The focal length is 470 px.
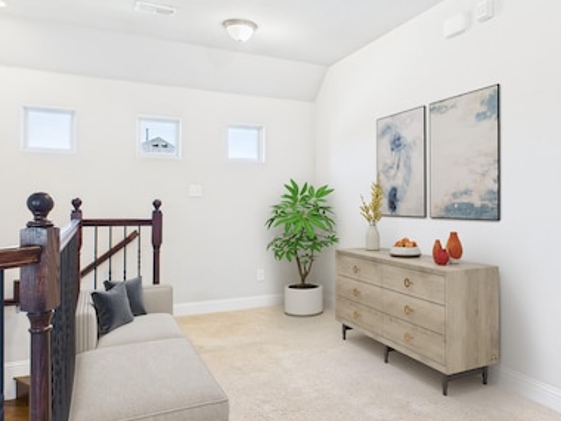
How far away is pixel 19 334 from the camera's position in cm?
402

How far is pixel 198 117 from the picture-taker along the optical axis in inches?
219

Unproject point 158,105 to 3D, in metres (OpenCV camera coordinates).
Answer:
(-1.32, -1.17, 5.42)

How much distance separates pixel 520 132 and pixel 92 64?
4.19 m

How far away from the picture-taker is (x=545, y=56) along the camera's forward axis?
2694 mm

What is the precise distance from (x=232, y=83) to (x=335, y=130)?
1.32m

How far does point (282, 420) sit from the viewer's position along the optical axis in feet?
9.16

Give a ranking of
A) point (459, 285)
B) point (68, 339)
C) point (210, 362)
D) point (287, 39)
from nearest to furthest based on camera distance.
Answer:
1. point (68, 339)
2. point (459, 285)
3. point (210, 362)
4. point (287, 39)

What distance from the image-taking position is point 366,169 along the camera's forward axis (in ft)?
15.9

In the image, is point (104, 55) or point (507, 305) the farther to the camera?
point (104, 55)

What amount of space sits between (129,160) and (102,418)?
147 inches

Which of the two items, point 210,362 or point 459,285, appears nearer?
point 459,285

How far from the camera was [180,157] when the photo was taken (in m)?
5.50

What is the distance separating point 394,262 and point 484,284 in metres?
0.70

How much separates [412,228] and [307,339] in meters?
1.40

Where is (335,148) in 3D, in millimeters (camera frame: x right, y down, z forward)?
(666, -733, 5488)

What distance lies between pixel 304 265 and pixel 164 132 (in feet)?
7.24

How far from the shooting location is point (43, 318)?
4.39ft

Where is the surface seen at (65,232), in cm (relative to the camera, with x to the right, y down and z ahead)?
(-88, 9, 211)

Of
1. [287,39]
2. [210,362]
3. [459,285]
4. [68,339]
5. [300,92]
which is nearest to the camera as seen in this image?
[68,339]

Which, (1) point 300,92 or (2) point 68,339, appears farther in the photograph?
(1) point 300,92

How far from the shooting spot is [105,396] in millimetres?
2093

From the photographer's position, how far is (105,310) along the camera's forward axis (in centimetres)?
325
